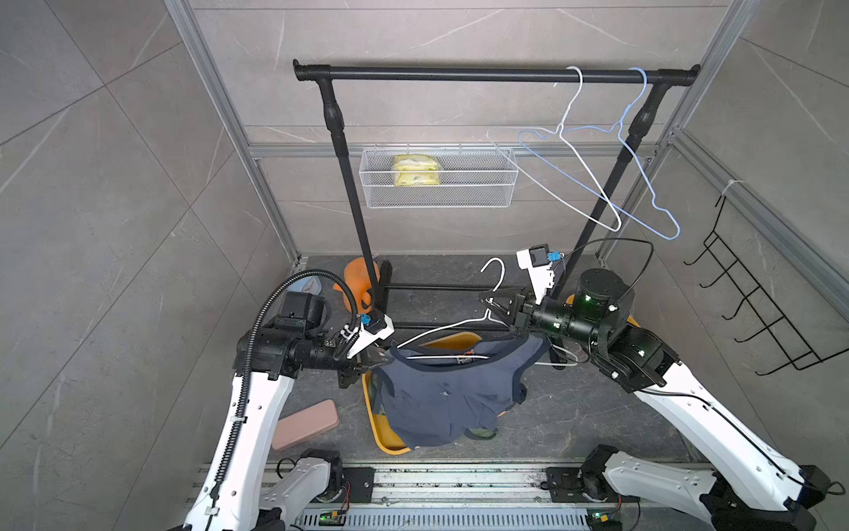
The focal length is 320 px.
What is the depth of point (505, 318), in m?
0.558
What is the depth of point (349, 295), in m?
0.508
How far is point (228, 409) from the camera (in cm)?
41.2
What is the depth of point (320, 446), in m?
0.816
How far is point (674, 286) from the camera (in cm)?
92.3
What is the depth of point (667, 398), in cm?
42.1
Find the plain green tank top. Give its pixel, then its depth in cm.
(483, 432), 76.5 cm
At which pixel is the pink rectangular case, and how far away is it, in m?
(290, 429), 0.839 m
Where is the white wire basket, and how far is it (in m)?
(407, 177), 0.879 m
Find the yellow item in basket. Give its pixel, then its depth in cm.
(411, 170), 88.7 cm
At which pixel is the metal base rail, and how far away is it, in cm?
(404, 498), 74.6 cm
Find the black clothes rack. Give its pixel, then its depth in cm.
(641, 122), 57.7 cm
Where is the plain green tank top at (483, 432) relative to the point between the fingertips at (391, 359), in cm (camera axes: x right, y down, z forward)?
20.1, 20.5, 12.9
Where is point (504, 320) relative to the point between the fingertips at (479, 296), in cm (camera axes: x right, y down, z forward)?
3.8, 4.0, -3.0
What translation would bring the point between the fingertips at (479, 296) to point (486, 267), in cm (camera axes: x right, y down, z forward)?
0.6, -5.2, -3.7
